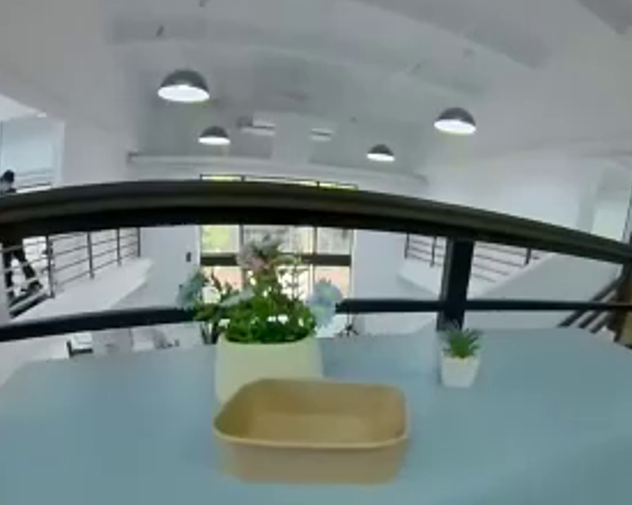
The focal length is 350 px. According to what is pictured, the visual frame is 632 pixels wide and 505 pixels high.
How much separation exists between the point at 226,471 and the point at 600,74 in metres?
4.950

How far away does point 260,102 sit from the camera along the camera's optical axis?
603.1 centimetres

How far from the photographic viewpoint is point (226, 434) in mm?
288

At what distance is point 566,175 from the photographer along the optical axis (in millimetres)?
3753

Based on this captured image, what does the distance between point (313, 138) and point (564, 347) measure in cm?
626.3

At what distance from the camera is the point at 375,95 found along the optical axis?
571.4 cm

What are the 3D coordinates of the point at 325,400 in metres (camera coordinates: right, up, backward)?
(0.002, -0.150, -0.351)

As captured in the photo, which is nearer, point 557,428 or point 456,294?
point 557,428

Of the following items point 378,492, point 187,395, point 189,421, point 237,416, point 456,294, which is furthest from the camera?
point 456,294

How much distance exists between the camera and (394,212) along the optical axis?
0.716m

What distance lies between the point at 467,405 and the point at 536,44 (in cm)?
502.3

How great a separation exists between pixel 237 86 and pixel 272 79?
1.730ft

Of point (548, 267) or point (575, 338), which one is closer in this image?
point (575, 338)

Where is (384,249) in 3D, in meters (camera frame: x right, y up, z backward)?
(1.295, 0.092, -6.897)

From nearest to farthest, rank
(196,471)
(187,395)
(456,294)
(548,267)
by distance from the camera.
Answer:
1. (196,471)
2. (187,395)
3. (456,294)
4. (548,267)

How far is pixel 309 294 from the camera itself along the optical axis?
36.6 cm

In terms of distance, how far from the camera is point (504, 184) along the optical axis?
4.893 meters

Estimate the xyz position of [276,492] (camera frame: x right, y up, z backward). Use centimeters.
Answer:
(-4.6, -18.4, -25.0)

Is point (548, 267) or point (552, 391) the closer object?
point (552, 391)

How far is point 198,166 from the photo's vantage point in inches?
263.64

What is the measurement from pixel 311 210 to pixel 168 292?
6392 millimetres

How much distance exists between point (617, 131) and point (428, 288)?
3.769m

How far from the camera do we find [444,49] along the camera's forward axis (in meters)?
4.365
